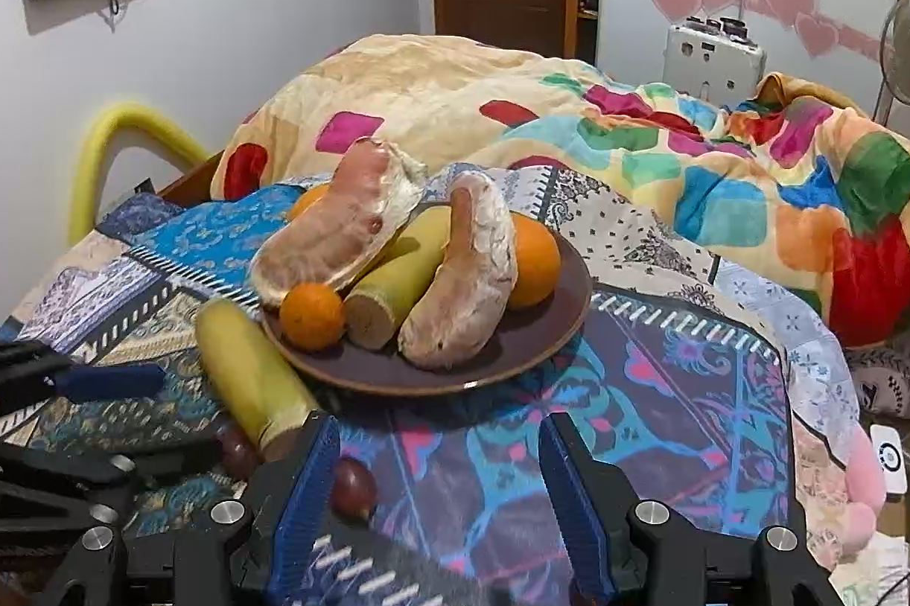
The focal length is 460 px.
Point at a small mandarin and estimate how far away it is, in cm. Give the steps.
Position in the image: (313, 316)
Endpoints: (312, 283), (312, 352)
Span in the image = 352 - 283 = 69 px
Actual span ≈ 3.4 cm
Depth = focal length * actual span / span in the image = 460 * 3.4 / 69 = 22.7 cm
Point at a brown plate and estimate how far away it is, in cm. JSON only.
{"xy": [546, 333], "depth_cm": 23.1}
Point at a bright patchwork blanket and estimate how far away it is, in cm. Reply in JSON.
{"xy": [748, 155], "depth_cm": 54.7}
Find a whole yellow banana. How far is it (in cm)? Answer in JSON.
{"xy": [252, 374], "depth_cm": 19.2}
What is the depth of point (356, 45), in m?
0.782
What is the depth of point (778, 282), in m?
0.386
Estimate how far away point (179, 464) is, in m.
0.144
